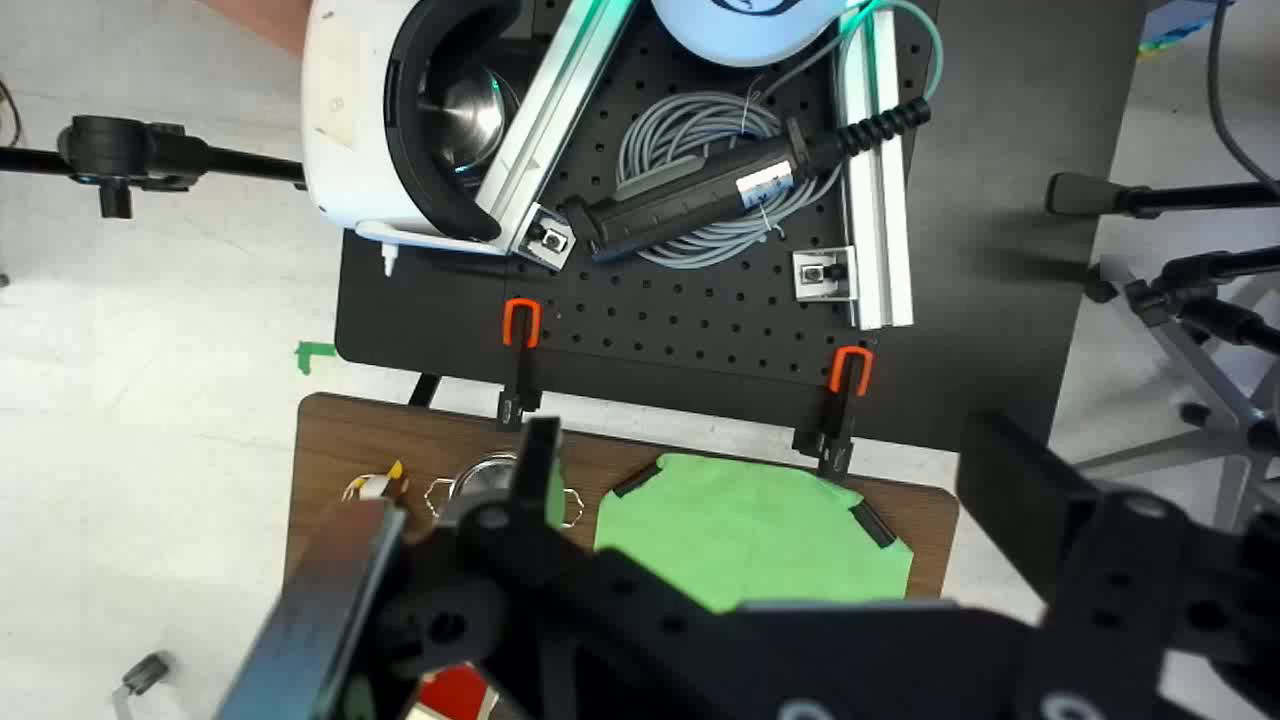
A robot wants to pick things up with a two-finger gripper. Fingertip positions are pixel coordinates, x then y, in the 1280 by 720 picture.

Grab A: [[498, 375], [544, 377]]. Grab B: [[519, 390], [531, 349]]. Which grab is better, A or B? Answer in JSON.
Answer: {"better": "A", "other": "too_narrow"}

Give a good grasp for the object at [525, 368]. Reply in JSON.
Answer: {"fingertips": [[505, 361], [546, 368]]}

